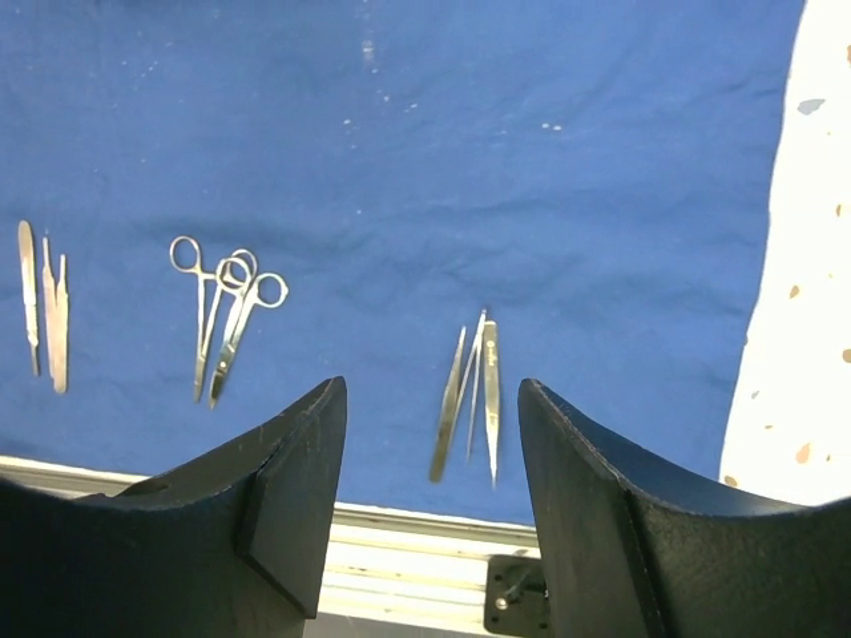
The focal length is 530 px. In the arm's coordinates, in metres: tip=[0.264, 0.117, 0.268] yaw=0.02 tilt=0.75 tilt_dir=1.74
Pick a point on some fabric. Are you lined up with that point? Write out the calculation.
Fabric: at (553, 165)
Going straight down, the gripper lands at: (482, 306)
Gap right in the image ≈ 0.050 m
Gap up in the image ≈ 0.101 m
Image right, in the arm's axes = (cos(yaw), sin(yaw)) = (cos(0.02), sin(0.02)) = (1.000, 0.020)
Image up, in the arm's axes = (-sin(yaw), cos(yaw)) = (-0.020, 1.000)
Move = gap right · image right + gap up · image up = 0.050 · (1.000, 0.020) + 0.101 · (-0.020, 1.000) = (0.048, 0.102) m
Target = tip + move = (0.264, 0.117) + (0.048, 0.102) = (0.312, 0.219) m
Length of the move = √(0.048² + 0.102²) = 0.113 m
Lined up (within 0.02 m)? 0.113 ≥ 0.02, so no
